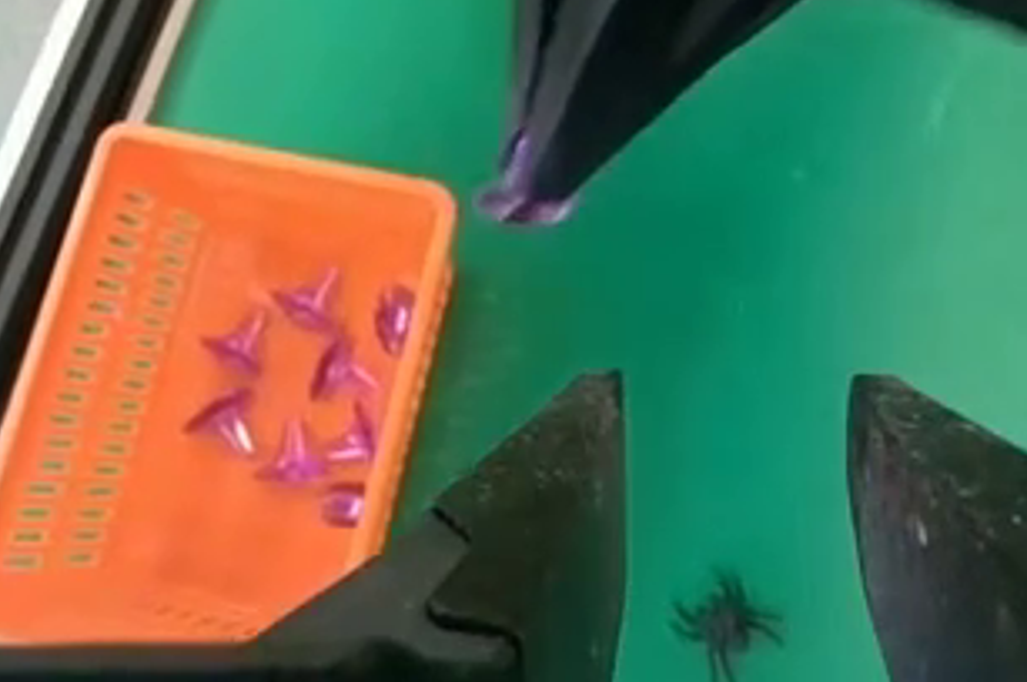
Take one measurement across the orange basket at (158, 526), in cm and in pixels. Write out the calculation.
Real size ~ 11.6 cm
Edges: (24, 366), (400, 464)
Size in the image = sqrt((400 - 24)**2 + (464 - 366)**2) = 389 px
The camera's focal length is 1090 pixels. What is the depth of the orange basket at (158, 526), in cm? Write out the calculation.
Distance = focal length * real size / size in the image = 1090 * 11.6 / 389 = 32.5 cm
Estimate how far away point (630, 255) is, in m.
0.36
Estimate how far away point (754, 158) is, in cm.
36.9
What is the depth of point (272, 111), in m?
0.39
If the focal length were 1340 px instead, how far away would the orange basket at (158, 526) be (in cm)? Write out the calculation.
Distance = focal length * real size / size in the image = 1340 * 11.6 / 389 = 40.0 cm
